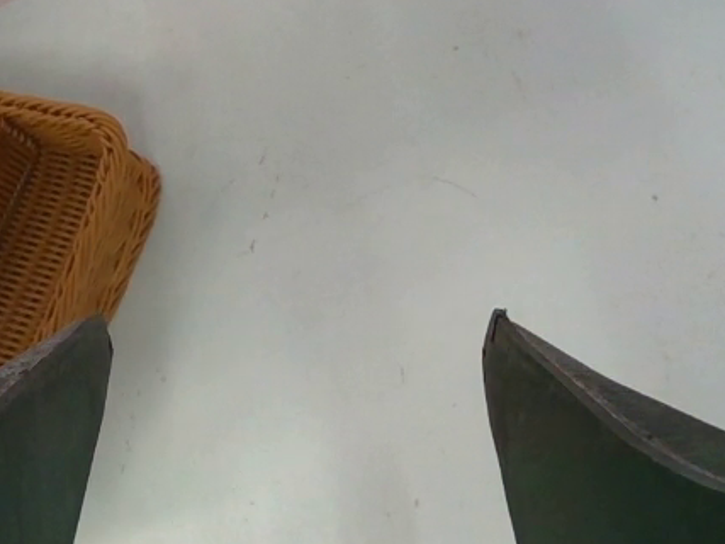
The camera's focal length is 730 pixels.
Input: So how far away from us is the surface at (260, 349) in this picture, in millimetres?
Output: 432 millimetres.
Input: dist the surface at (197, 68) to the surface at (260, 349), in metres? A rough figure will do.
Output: 0.22 metres.
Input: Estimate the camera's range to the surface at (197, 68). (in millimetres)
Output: 514 millimetres.
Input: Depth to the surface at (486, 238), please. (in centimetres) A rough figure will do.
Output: 41 centimetres.
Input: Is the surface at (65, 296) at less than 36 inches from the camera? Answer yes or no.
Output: Yes.
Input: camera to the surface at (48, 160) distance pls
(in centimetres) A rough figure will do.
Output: 52 centimetres.
